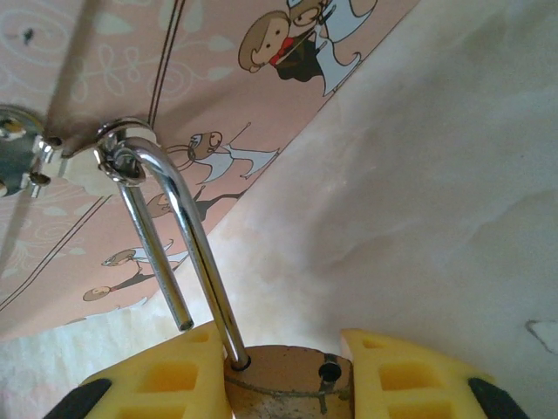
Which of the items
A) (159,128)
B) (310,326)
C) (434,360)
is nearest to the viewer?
(434,360)

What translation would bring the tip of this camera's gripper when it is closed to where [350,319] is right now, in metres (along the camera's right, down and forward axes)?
(0.021, -0.003, 0.009)

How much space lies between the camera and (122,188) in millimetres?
86

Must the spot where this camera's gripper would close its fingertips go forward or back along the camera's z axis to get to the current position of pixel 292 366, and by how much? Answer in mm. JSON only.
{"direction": "back", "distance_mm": 20}

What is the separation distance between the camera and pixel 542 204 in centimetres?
7.2

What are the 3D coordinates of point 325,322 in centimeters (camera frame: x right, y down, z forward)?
(1.5, 3.4, 10.8)

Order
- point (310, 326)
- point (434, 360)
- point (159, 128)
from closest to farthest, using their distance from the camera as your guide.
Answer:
point (434, 360) → point (159, 128) → point (310, 326)

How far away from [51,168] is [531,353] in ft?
0.389

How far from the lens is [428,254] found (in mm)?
88

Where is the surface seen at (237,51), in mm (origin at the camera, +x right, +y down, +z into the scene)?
(-10, -39, 83)

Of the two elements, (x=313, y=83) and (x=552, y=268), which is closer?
(x=552, y=268)

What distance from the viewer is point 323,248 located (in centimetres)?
10.7

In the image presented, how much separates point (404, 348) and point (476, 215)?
1.39 inches

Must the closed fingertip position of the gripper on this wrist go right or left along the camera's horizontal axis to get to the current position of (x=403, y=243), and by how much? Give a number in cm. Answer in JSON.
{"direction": "right", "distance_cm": 3.3}

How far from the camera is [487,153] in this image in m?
0.078

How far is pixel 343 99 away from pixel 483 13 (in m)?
0.038

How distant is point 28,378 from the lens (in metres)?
0.322

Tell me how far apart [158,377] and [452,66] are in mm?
97

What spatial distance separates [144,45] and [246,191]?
0.065 metres

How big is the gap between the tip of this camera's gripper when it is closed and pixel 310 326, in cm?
2.1

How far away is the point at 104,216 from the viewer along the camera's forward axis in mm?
110

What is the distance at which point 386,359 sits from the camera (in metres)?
0.072

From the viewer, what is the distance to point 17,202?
0.089m

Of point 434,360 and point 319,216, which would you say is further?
point 319,216

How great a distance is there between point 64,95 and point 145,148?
0.062 ft

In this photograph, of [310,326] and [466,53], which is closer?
[466,53]

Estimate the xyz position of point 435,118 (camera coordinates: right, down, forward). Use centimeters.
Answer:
(3.9, -2.4, 8.5)
